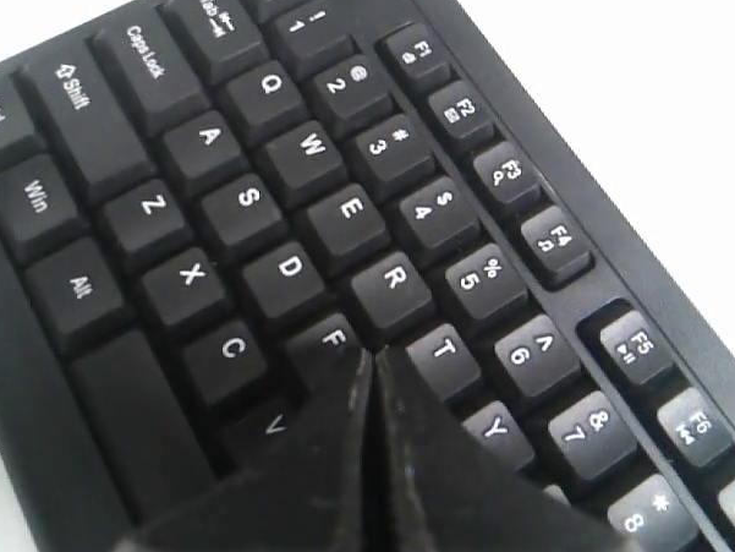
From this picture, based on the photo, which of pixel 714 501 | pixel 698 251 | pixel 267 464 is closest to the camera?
pixel 267 464

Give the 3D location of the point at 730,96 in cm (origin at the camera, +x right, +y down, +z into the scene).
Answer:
(10.8, -5.3, 17.9)

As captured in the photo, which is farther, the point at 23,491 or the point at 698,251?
the point at 698,251

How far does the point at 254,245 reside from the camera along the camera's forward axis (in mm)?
135

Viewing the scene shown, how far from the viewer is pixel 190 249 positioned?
13.4cm

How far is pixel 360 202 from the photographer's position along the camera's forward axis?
5.40 inches

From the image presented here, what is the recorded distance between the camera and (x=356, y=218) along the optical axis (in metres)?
0.136

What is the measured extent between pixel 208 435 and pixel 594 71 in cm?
14.7

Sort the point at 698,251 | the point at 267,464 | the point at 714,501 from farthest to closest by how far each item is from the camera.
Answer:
the point at 698,251 > the point at 714,501 > the point at 267,464

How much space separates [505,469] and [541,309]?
6.7 cm

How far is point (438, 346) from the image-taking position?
0.425ft

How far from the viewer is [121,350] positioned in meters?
0.128

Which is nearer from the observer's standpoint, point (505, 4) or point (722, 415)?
point (722, 415)

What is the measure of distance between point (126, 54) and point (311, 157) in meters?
0.052

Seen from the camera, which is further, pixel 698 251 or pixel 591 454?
pixel 698 251

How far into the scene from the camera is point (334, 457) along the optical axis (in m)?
0.076

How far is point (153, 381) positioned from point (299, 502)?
0.239ft

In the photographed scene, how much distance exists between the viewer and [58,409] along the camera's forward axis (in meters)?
0.127

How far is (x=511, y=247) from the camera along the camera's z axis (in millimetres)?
138

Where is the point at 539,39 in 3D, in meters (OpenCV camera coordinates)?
(0.052, -0.071, 0.180)

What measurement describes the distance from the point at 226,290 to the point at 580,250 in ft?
0.260

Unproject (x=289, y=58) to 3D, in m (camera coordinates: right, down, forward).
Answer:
(-0.019, -0.054, 0.147)

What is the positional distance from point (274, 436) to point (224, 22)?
3.94 inches
